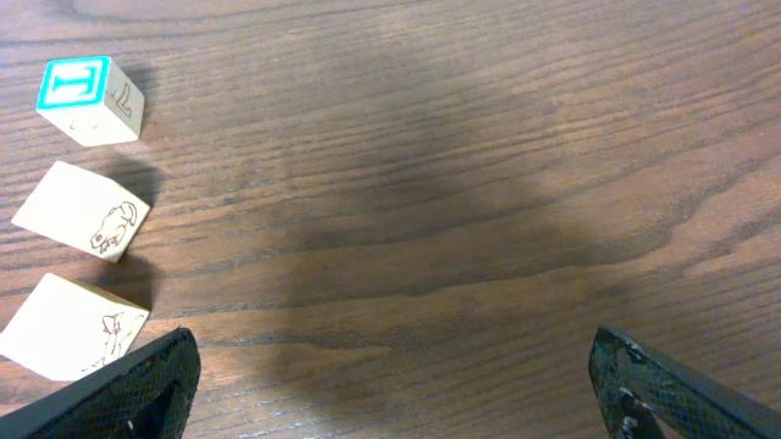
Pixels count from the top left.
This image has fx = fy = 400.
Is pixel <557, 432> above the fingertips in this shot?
no
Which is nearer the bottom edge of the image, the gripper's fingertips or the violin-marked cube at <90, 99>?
the gripper's fingertips
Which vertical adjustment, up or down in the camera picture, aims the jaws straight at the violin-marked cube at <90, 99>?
up
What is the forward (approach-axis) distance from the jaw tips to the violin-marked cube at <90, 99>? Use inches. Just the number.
4.4
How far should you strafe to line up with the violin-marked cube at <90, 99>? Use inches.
left: 5.3
